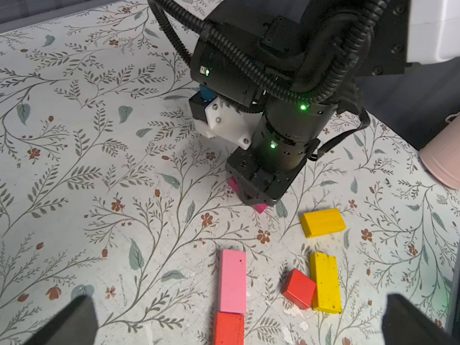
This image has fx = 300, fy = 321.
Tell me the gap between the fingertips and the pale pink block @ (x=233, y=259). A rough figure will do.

About 10 inches straight-line.

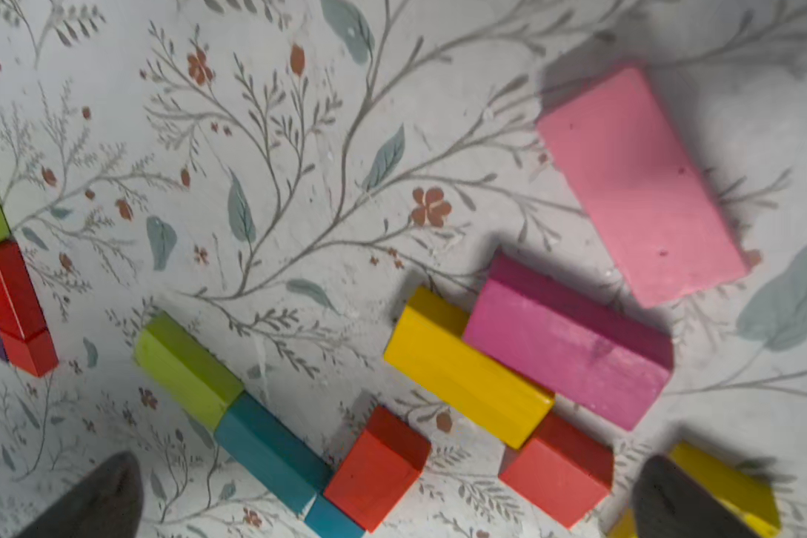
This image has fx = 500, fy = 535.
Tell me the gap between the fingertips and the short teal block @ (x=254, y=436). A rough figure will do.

About 7 inches straight-line.

